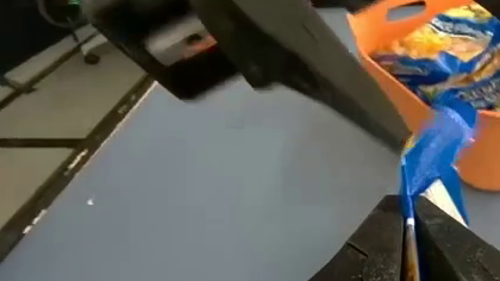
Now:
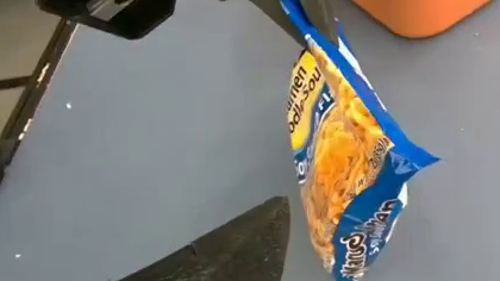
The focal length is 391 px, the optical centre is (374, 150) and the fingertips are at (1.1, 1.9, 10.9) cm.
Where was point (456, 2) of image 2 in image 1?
out of view
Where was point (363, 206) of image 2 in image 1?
out of view
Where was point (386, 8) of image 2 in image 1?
[466, 159]
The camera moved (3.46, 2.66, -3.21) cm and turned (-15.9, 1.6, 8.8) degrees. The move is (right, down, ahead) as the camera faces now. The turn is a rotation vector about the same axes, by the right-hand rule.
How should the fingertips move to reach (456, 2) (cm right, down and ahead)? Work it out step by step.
Same point in image 1: out of view, so can't triangulate
Depth by eye ≈ 27.0 cm
Right of the camera = (x − centre x) × depth ÷ focal length = (456 − 374) × 27.0 ÷ 391 = 5.7 cm
Down from the camera = (y − centre y) × depth ÷ focal length = (2 − 150) × 27.0 ÷ 391 = -10.2 cm
From the fingertips = (right, down, depth) − fingertips = (5.7, -10.2, 27.0) − (1.1, 1.9, 10.9) = (4.6, -12.1, 16.1) cm
Between the fingers? no
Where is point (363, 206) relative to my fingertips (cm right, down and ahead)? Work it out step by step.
Same point in image 1: out of view, so can't triangulate
Depth by eye ≈ 13.9 cm
Right of the camera = (x − centre x) × depth ÷ focal length = (363 − 374) × 13.9 ÷ 391 = -0.4 cm
Down from the camera = (y − centre y) × depth ÷ focal length = (206 − 150) × 13.9 ÷ 391 = 2.0 cm
From the fingertips = (right, down, depth) − fingertips = (-0.4, 2.0, 13.9) − (1.1, 1.9, 10.9) = (-1.5, 0.1, 3.0) cm
Between the fingers? no
